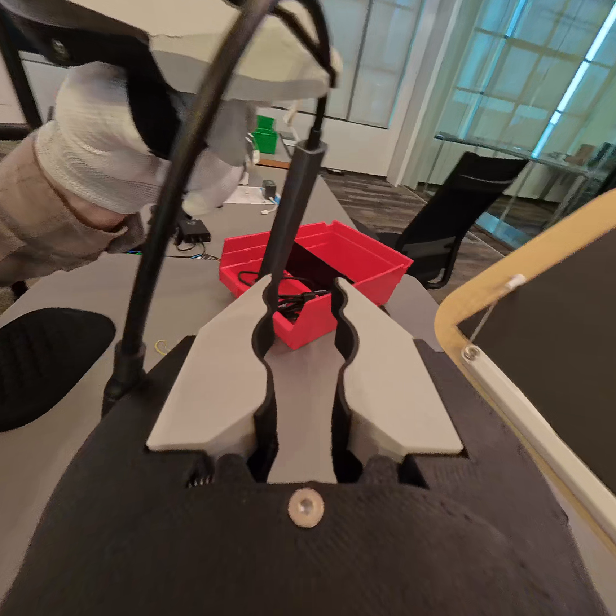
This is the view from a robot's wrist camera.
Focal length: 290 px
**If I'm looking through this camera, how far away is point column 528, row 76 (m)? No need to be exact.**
4.5

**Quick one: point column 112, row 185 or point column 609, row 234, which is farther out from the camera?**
point column 609, row 234

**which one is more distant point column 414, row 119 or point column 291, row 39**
point column 414, row 119

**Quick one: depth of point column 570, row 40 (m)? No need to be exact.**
4.3

